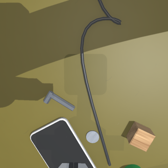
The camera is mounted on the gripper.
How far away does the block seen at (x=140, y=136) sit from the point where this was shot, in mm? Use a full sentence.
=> Relative to the camera, the block seen at (x=140, y=136) sits at a depth of 265 millimetres.
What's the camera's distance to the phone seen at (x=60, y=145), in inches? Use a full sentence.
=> In camera coordinates, the phone seen at (x=60, y=145) has a depth of 11.7 inches.
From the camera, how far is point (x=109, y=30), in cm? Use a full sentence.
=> In this image, the depth of point (x=109, y=30) is roughly 26.6 centimetres.
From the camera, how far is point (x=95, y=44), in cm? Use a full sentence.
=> From where the picture was taken, point (x=95, y=44) is about 27.0 centimetres away.
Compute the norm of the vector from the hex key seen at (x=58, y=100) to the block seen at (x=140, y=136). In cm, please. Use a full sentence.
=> The 3D distance between the hex key seen at (x=58, y=100) and the block seen at (x=140, y=136) comes to 13.1 centimetres.
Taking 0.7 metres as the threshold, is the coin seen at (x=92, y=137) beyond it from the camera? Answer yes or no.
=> No
